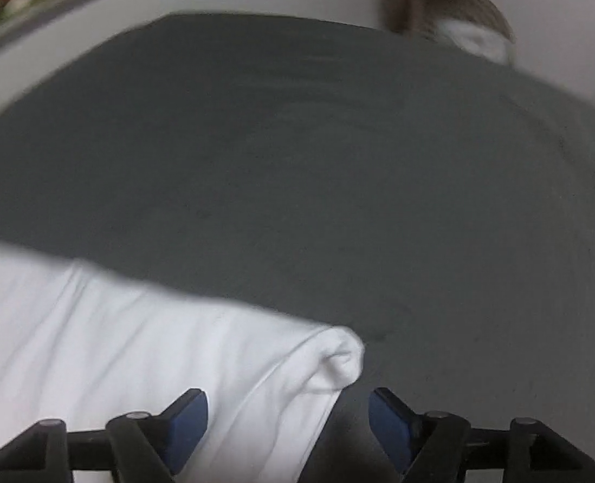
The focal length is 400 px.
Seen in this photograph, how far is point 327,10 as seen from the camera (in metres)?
1.274

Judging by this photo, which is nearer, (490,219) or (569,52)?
(490,219)

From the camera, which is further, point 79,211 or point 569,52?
point 569,52

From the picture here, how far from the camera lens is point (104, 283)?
25.3 centimetres

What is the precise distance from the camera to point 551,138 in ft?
1.133

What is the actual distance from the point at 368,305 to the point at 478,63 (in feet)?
1.370

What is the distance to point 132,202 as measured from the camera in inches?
12.69

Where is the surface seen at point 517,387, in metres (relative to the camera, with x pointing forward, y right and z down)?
(0.188, 0.122, 0.076)

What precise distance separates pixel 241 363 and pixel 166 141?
0.267m

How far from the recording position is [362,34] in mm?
554

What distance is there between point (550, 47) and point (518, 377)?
1672mm

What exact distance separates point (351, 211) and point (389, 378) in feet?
0.423

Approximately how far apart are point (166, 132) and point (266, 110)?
105 millimetres

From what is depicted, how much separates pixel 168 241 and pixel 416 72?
35.4 cm

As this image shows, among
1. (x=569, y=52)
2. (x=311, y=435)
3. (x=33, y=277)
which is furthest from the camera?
(x=569, y=52)

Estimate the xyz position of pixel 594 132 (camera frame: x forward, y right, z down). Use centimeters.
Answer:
(35.4, 33.0, -13.7)

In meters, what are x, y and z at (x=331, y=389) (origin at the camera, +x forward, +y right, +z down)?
(0.187, 0.017, 0.071)

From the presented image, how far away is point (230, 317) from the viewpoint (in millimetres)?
224

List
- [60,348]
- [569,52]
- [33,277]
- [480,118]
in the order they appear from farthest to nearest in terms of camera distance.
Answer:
[569,52] > [480,118] > [33,277] > [60,348]

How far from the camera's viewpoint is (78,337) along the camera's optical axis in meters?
0.225

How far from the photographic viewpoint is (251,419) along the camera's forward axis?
0.178 metres

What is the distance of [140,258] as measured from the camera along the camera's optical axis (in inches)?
10.86

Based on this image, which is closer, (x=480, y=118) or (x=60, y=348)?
(x=60, y=348)
